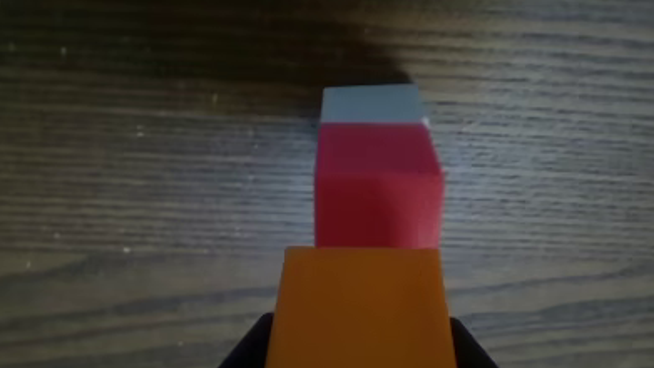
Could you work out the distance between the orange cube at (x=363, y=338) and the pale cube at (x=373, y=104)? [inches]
2.9 in.

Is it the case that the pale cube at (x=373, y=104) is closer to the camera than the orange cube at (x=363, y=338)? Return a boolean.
False

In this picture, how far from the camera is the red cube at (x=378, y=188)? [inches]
4.3 in.

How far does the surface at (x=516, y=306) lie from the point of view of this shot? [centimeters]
18.7 cm.

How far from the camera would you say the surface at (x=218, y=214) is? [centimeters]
17.1 cm.

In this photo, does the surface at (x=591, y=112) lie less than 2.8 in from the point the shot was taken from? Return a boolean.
False

